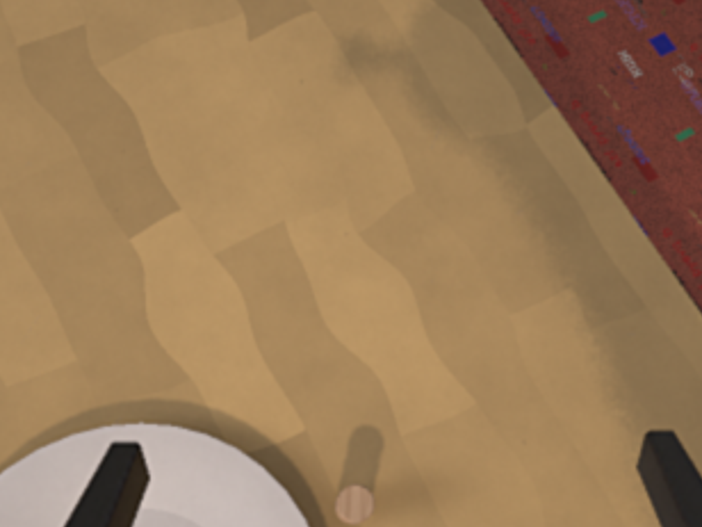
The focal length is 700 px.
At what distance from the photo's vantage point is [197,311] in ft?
1.619

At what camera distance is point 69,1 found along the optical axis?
581 mm

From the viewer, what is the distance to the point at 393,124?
21.89 inches

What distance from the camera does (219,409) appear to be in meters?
0.469

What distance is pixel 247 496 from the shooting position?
435 millimetres

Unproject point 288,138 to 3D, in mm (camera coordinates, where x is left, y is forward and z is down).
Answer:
(47, 547, -95)

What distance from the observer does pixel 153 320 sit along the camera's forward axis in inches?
19.28

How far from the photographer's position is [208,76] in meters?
0.563

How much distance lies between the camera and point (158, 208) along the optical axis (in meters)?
0.520

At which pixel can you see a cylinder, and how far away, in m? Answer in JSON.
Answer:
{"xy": [354, 505], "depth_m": 0.406}
